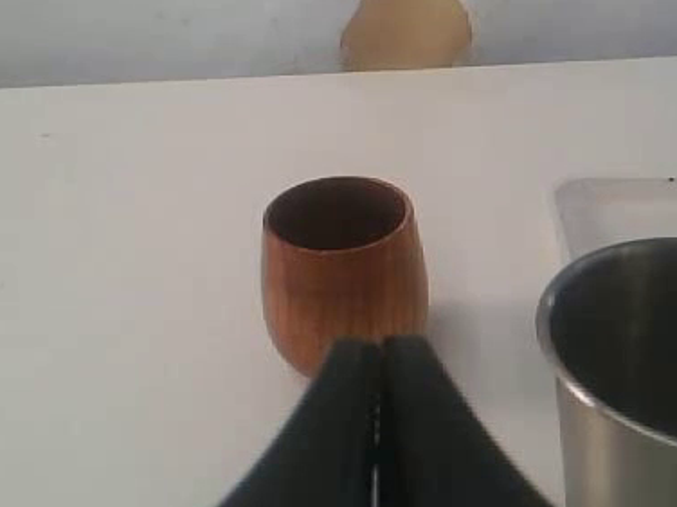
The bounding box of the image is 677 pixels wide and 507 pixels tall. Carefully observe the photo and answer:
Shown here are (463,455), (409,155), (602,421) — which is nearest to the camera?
(463,455)

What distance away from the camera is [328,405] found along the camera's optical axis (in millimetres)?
97

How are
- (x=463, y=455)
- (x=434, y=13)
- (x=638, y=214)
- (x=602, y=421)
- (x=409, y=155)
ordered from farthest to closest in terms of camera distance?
(x=434, y=13) → (x=409, y=155) → (x=638, y=214) → (x=602, y=421) → (x=463, y=455)

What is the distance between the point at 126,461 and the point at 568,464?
19.3 cm

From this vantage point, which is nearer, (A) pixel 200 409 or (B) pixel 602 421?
(B) pixel 602 421

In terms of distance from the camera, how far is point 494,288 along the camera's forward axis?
0.463 metres

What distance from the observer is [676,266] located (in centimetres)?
30.6

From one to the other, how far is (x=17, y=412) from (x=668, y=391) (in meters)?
0.281

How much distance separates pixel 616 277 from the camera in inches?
12.02

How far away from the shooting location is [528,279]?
1.533ft

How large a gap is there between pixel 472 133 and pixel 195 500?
1.085 feet

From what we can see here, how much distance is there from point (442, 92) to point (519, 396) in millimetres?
320

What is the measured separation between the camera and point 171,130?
2.096 feet

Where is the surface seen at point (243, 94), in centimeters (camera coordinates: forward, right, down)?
(68.5, -7.4, -12.4)

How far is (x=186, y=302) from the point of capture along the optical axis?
473mm

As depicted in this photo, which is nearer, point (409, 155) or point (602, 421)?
point (602, 421)

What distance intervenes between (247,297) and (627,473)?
0.258m

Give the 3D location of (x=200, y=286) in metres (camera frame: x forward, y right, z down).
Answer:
(0.484, -0.074, 0.017)

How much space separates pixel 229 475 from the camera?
36.5cm

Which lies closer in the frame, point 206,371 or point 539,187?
point 206,371

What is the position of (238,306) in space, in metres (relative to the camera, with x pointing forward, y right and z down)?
(0.468, -0.052, 0.027)

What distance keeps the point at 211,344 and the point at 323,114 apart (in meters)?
0.253

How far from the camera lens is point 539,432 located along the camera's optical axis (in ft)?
1.274
